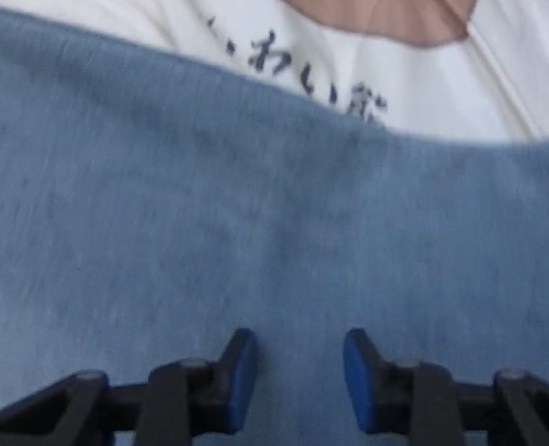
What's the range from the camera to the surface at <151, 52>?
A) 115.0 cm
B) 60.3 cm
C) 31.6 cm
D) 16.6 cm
D

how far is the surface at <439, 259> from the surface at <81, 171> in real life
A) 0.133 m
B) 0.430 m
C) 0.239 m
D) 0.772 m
A

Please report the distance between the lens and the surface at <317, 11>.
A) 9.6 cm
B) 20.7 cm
B

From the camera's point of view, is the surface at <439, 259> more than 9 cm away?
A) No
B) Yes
B

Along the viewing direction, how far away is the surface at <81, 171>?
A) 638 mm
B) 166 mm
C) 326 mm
B

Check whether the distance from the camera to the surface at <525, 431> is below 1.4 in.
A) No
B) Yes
A

